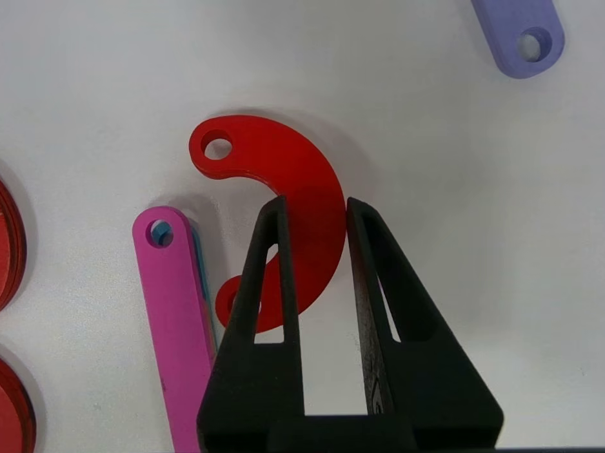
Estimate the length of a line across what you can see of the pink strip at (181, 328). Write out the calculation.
Actual size ≈ 2.1 cm
Endpoints: (152, 335), (209, 323)
Size in the image = √((209 − 152)² + (335 − 323)²) = 58 px
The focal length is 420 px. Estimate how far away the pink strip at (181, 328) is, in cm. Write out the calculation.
Depth = focal length × actual size ÷ size in the image = 420 × 2.1 ÷ 58 = 15.2 cm
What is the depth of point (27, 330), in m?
0.16
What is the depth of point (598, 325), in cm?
13.8
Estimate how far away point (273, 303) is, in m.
0.14
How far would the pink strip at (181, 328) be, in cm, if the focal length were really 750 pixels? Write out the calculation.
Depth = focal length × actual size ÷ size in the image = 750 × 2.1 ÷ 58 = 27.2 cm
